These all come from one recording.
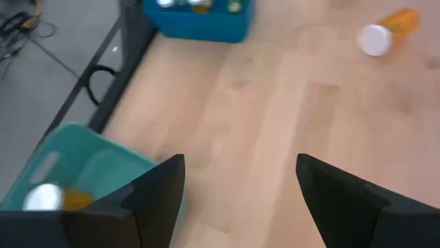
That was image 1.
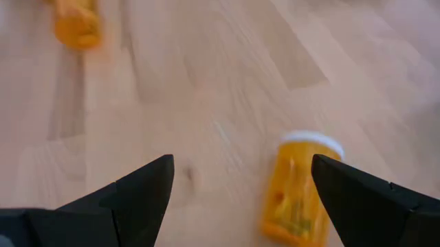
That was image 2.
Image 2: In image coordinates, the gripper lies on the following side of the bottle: right.
